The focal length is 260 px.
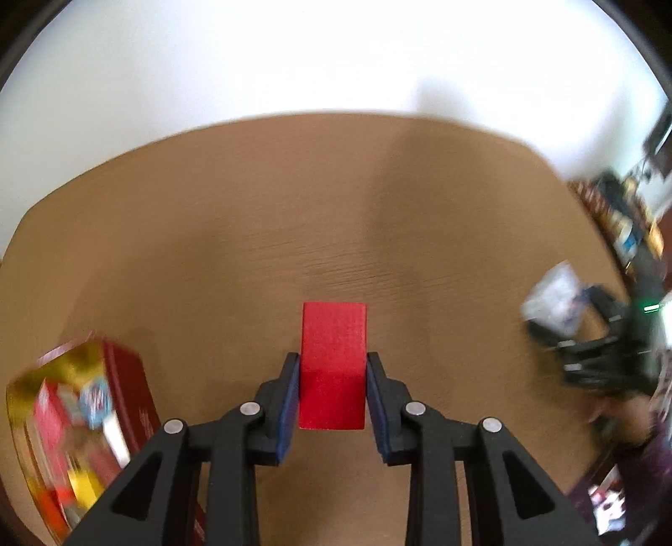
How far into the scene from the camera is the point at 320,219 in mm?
212

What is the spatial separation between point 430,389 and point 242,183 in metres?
0.239

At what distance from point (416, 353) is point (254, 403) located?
127mm

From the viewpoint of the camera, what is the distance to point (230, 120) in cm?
27.0

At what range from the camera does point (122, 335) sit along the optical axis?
0.150m

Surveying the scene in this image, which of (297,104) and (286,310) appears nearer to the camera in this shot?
(286,310)

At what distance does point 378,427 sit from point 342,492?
97 millimetres

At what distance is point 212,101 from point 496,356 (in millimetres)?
414

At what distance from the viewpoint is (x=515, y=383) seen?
0.553 ft

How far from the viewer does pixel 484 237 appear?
0.235 meters

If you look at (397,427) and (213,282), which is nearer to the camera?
(397,427)

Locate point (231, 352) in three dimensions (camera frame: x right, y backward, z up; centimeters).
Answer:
(-6.8, -15.8, -4.5)

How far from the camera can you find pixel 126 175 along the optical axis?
22.0 cm

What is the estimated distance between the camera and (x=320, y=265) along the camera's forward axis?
19.3cm

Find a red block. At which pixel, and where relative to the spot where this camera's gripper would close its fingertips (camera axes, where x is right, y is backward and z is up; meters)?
(333,349), offset (0.000, 0.017, 0.006)

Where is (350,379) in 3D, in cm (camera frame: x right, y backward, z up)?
(0.8, -10.9, -4.2)

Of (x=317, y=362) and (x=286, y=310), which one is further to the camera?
(x=286, y=310)

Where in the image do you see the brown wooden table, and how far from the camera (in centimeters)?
(294, 210), 21.3 centimeters

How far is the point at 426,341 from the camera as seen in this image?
0.577 feet

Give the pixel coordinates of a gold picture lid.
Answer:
(80,429)
